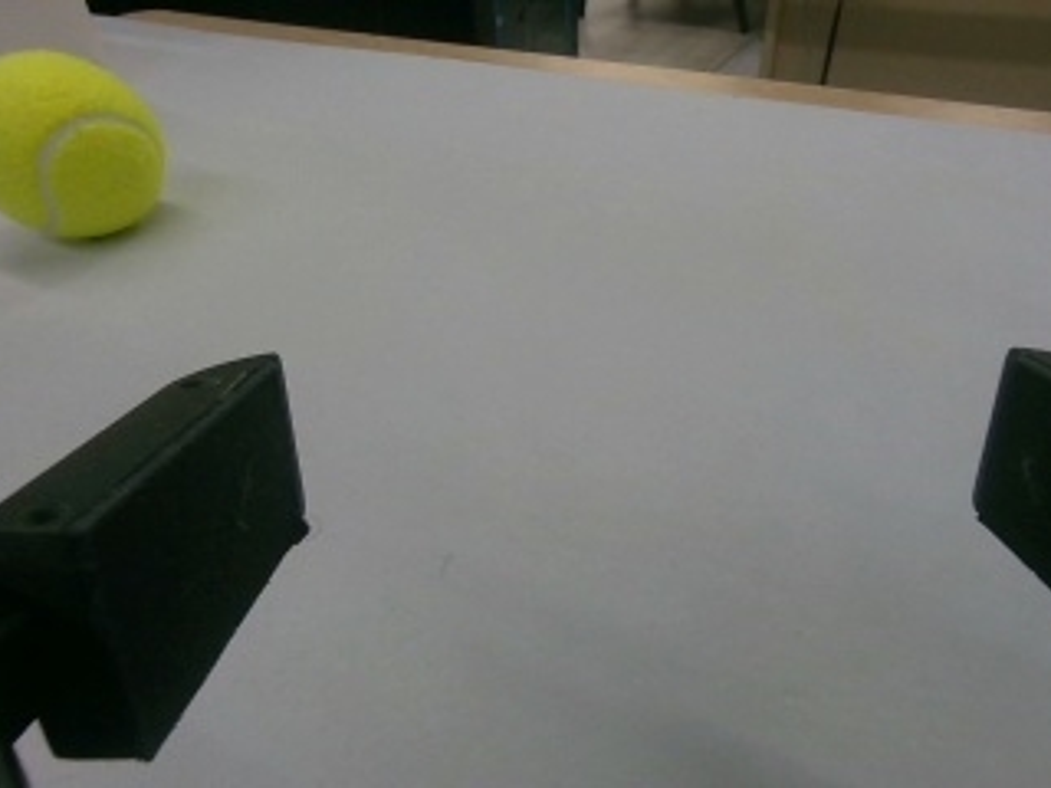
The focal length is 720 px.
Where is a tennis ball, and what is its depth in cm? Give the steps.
Location: (57, 152)
Opposite edges: (26, 224), (86, 64)
Size in the image = √((86 − 26)² + (224 − 64)²) = 171 px
True size ≈ 6.2 cm
Depth = focal length × true size ÷ size in the image = 720 × 6.2 ÷ 171 = 26.1 cm
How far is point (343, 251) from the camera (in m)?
0.275
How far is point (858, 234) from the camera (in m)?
0.277
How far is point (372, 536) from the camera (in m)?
0.170
